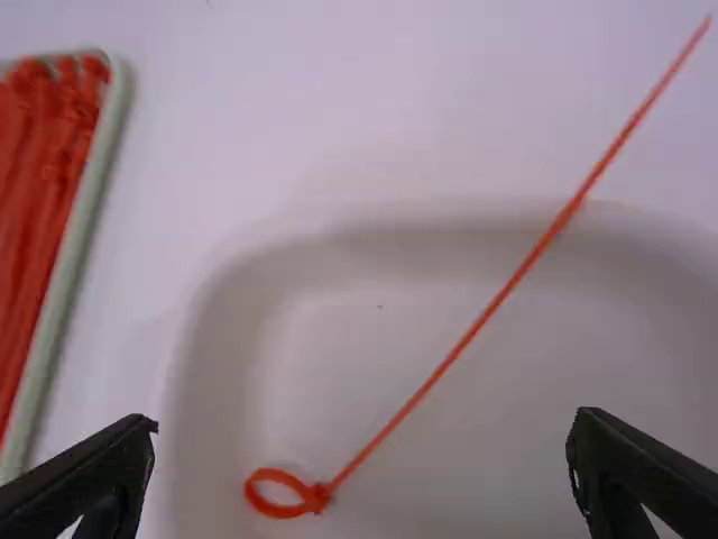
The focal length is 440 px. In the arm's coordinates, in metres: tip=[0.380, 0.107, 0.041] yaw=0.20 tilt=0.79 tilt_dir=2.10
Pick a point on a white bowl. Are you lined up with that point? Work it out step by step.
White bowl: at (226, 292)
Going straight down, the gripper lands at: (427, 422)
Offset right in the image ≈ -0.072 m
Offset up in the image ≈ 0.049 m
Image right, in the arm's axes = (cos(yaw), sin(yaw)) = (cos(0.20), sin(0.20)) = (0.980, 0.199)
Image up, in the arm's axes = (-sin(yaw), cos(yaw)) = (-0.199, 0.980)
Move = offset right · image right + offset up · image up = -0.072 · (0.980, 0.199) + 0.049 · (-0.199, 0.980) = (-0.080, 0.034) m
Goal = tip + move = (0.380, 0.107) + (-0.080, 0.034) = (0.300, 0.141) m
Distance to move = √((-0.080)² + 0.034²) = 0.087 m
Lined up (within 0.02 m)? 0.087 ≥ 0.02, so no
